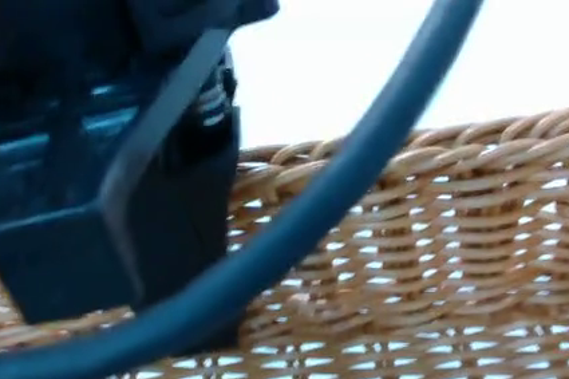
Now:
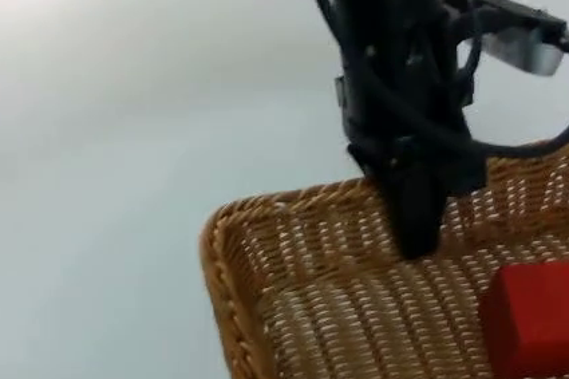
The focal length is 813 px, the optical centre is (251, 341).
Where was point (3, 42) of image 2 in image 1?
hidden
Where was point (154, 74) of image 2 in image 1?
hidden
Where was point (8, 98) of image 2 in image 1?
hidden
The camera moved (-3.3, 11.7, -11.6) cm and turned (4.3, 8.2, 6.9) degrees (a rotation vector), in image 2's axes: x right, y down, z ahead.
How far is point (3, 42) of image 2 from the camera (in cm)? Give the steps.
Same point in image 1: hidden, so can't triangulate
Estimated depth ≈ 65.9 cm
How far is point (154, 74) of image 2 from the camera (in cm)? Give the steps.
Same point in image 1: hidden, so can't triangulate
Estimated depth ≈ 65.7 cm
